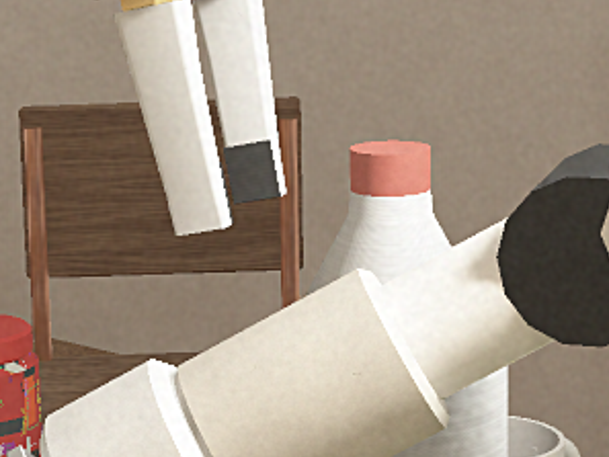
Compute the depth of the spot at pixel (220, 220) in camera coordinates. Reply in plain English.
75.6 cm from the camera.
Who is nearer to the camera, the spot at pixel (255, 85) or the spot at pixel (292, 421)? Reply in plain English.
That's the spot at pixel (292, 421).
Give me the range from the camera to the spot at pixel (193, 214). Reply in plain English.
75.7 cm.
Depth of the spot at pixel (331, 355) from the viewer? Reply in plain English.
About 68.1 cm.
